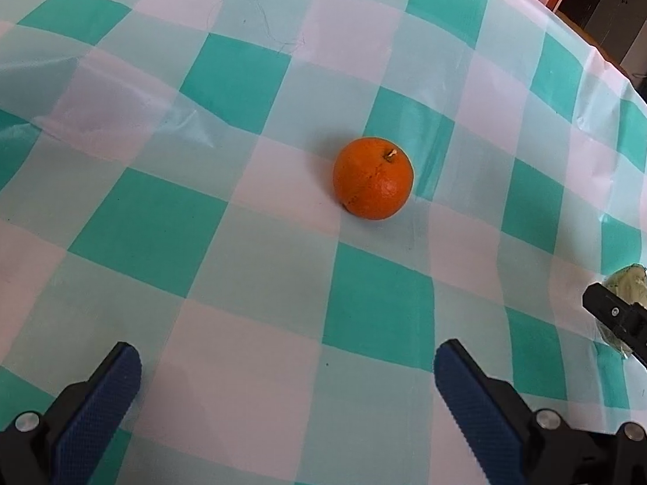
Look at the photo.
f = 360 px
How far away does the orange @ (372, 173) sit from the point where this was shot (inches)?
Its depth is about 6.9 in.

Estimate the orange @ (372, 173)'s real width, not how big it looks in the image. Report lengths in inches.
1.7 in

